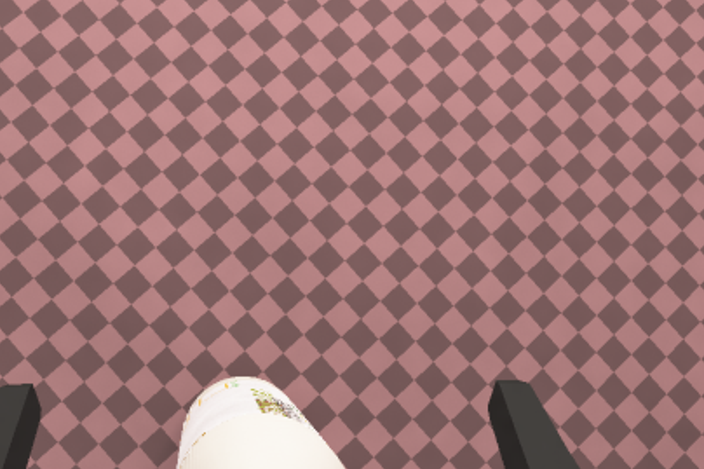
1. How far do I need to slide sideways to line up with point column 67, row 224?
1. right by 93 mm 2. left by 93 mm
2. left by 93 mm
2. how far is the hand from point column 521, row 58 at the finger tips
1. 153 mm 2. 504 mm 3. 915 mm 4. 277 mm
4. 277 mm
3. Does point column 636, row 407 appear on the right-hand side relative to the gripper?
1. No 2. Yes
2. Yes
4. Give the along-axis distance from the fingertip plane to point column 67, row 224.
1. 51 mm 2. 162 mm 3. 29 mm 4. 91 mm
2. 162 mm
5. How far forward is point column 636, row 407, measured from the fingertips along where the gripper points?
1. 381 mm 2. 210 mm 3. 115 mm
3. 115 mm
